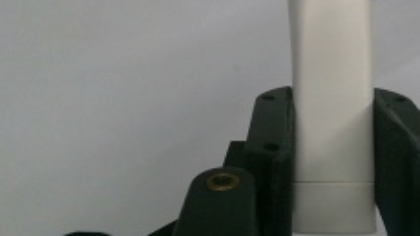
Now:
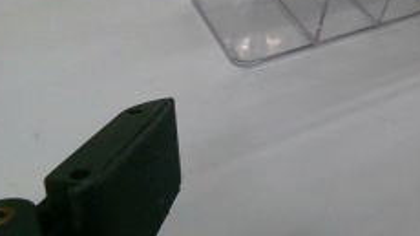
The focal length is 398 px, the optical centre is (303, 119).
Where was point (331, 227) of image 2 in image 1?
out of view
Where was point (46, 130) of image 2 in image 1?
[242, 63]
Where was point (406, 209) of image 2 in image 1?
out of view
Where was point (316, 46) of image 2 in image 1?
out of view
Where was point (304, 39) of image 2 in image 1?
out of view
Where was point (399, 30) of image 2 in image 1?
out of view
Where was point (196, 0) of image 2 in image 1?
out of view
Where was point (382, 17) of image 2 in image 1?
out of view
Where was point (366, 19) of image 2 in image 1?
out of view
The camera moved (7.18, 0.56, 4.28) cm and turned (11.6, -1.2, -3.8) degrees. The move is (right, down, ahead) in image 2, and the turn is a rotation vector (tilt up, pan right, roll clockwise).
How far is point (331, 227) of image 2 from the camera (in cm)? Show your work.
In image 1: out of view, so can't triangulate
Depth by eye ≈ 14.4 cm
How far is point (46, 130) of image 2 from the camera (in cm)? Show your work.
In image 1: (242, 63)
Lens distortion: small
With the camera's turn undone = (242, 63) rotated by (-11.6, 1.2, 3.8) degrees = (252, 140)
Disparity in x = 252 - 46 = 206 px
Pixels from centre = 252 - 303 = -51 px
Depth = (focal length · move right - pixels from centre · move ahead) / disparity = (398 · 7.18 - (-51) · 4.28) / 206 = (2857.64 - (-218.28)) / 206 = 3075.92 / 206 = 14.9 cm
